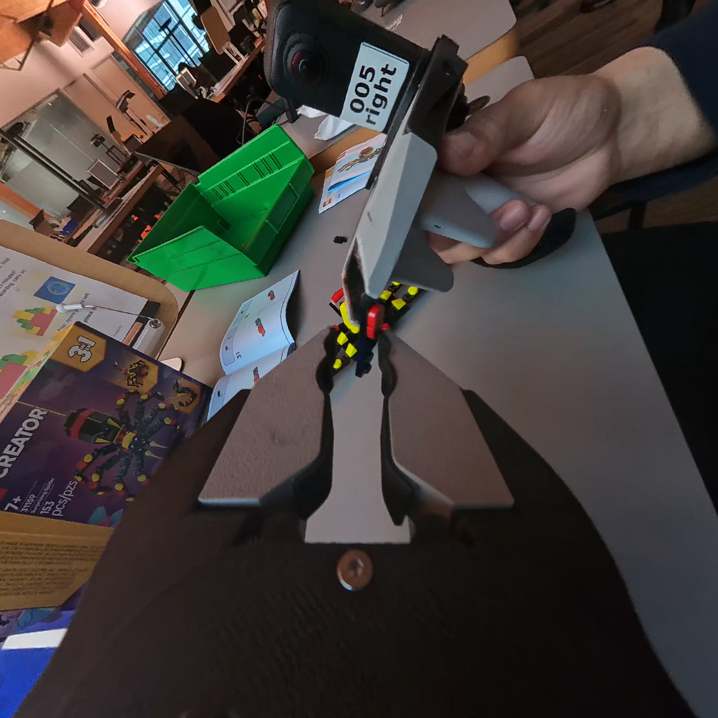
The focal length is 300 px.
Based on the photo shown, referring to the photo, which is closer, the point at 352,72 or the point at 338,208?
the point at 352,72

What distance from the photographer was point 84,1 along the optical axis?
4791 millimetres

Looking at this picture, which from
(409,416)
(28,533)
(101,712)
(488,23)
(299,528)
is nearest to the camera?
(101,712)

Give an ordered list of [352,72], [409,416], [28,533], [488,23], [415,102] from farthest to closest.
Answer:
[488,23], [28,533], [352,72], [415,102], [409,416]

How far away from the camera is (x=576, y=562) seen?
0.054 m

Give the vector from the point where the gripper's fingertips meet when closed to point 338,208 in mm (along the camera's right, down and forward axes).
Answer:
(-28, -198, 273)

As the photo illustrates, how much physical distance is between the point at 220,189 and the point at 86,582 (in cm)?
61.3

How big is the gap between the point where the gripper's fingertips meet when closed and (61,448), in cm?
25.9

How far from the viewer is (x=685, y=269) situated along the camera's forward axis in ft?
0.625

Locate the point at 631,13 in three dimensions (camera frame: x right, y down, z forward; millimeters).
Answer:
(1305, -1657, 1445)

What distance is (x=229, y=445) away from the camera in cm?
7.6

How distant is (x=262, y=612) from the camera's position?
45mm

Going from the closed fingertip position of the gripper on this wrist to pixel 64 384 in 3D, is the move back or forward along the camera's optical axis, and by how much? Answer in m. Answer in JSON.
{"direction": "forward", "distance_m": 0.090}

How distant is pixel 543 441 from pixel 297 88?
24.3 cm

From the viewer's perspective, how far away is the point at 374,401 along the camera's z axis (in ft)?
0.752

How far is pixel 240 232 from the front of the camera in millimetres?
602

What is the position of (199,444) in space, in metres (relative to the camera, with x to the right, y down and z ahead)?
(-0.040, 0.022, 0.076)

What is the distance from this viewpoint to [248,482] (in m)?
0.067

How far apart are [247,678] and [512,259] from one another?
0.695ft

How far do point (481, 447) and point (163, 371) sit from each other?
0.331m

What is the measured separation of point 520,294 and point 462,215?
0.106 m

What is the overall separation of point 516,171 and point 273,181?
18.22 inches

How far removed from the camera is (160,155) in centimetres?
75.1

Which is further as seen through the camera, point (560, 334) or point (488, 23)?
point (488, 23)

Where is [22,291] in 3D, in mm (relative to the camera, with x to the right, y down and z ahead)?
(-363, -72, 325)

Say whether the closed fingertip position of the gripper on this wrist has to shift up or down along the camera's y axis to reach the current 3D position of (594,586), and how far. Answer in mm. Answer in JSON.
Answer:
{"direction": "down", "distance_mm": 54}

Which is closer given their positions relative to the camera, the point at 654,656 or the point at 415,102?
the point at 654,656
